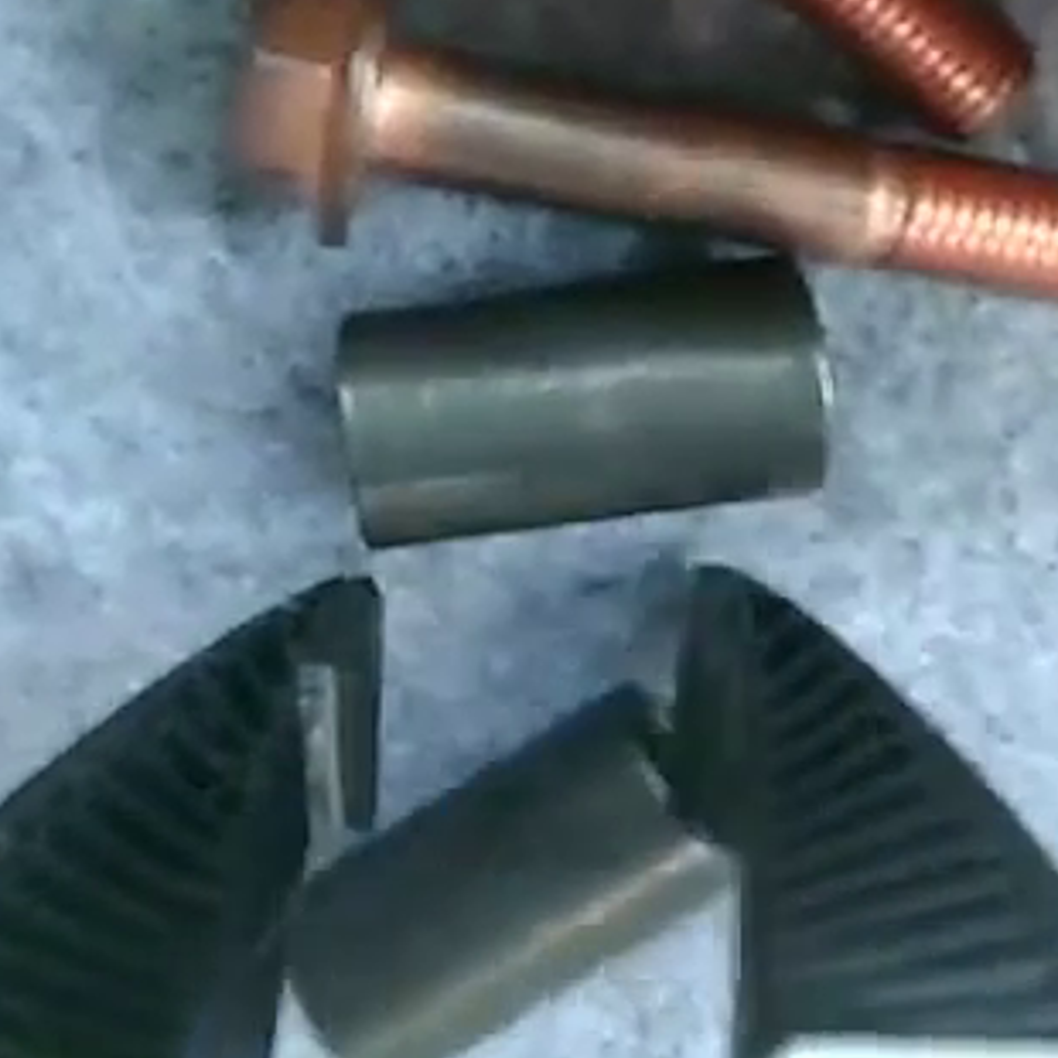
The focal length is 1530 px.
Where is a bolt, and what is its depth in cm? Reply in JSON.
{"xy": [721, 172], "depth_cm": 10.6}
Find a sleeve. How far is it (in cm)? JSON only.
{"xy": [482, 889], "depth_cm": 12.0}
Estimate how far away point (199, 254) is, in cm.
11.7
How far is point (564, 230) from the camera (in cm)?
11.7
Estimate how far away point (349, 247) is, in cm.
11.7
